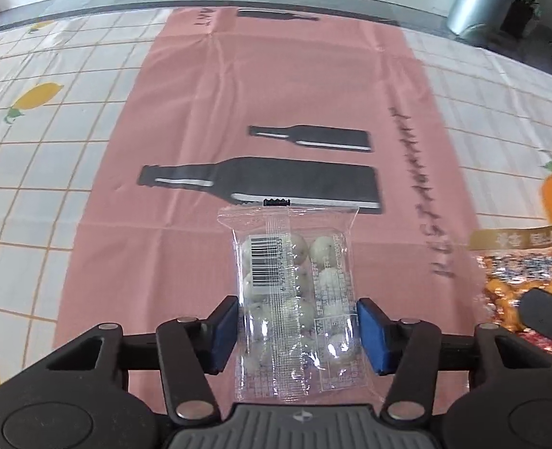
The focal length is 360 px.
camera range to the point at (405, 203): 25.8 centimeters.
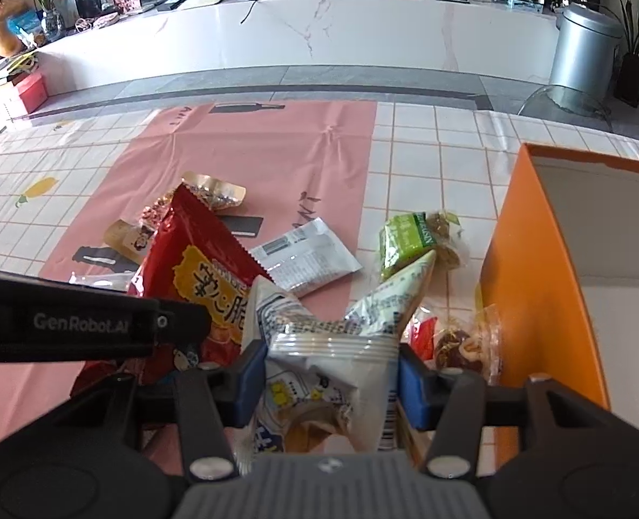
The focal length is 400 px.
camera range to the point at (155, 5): 155.4 centimeters.
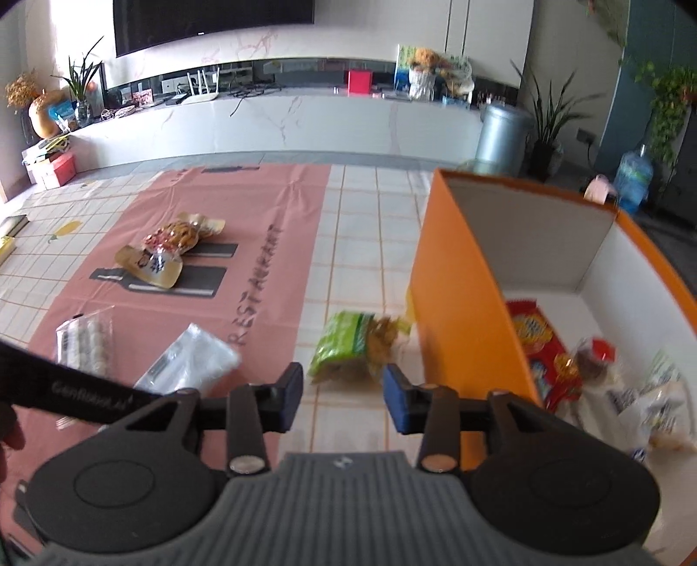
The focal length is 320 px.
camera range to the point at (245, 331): 25.9 centimeters.
